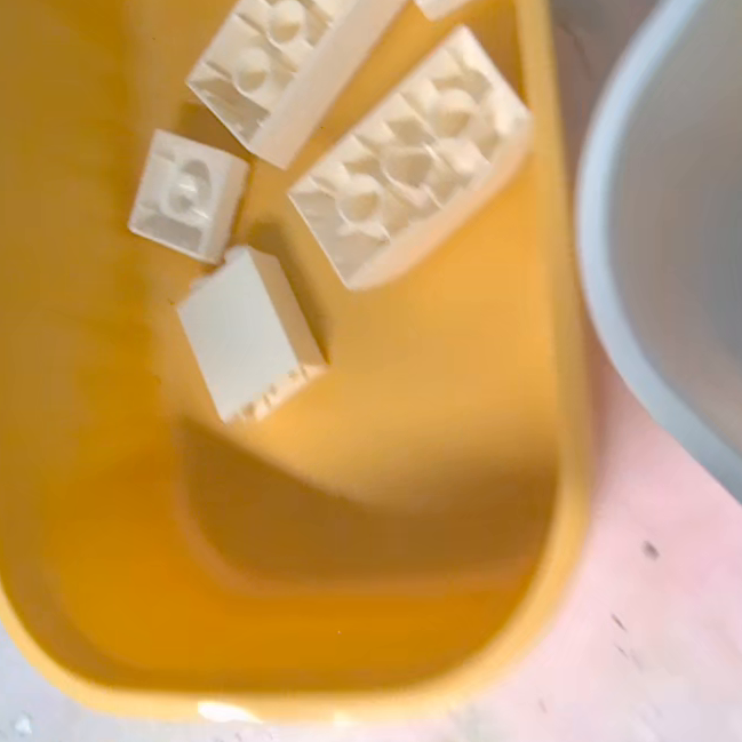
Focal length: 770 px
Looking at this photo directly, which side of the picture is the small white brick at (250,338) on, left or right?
Left
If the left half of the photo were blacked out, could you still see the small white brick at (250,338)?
No
